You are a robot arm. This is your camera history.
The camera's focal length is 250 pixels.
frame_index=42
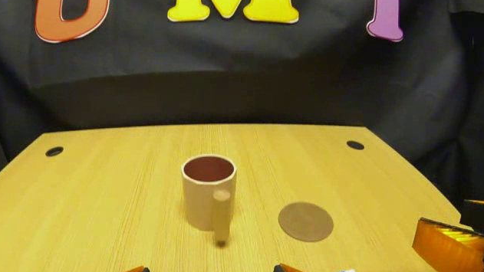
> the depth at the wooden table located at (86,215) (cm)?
32.1
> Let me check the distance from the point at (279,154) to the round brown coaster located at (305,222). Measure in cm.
22.7
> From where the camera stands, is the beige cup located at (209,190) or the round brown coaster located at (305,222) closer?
beige cup
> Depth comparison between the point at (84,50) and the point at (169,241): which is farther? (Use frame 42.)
point at (84,50)
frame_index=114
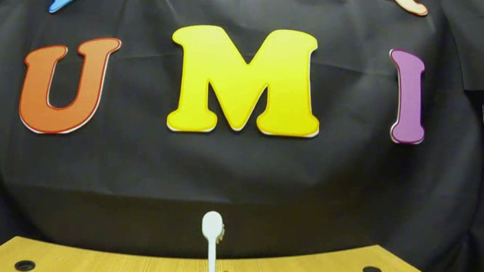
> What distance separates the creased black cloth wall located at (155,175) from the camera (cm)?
48.7
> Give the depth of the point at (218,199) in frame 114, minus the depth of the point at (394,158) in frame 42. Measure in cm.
-8.6
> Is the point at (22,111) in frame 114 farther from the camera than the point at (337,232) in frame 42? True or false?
true
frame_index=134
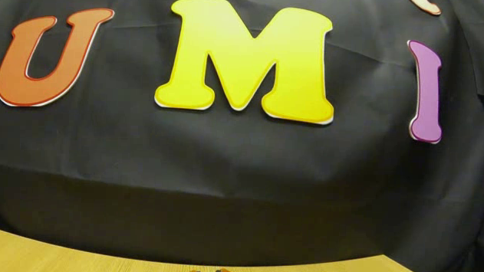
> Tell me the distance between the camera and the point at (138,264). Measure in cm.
34.5
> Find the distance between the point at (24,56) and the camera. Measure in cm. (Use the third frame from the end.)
49.5
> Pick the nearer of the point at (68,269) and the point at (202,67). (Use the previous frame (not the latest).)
point at (68,269)
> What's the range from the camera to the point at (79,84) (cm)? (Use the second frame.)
49.2
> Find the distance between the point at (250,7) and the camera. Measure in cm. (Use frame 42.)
56.3
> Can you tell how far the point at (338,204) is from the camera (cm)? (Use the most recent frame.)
46.1
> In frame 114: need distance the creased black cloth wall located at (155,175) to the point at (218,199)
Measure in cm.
14.6
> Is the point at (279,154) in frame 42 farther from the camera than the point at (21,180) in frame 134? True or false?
true
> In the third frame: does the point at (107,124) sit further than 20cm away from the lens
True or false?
true
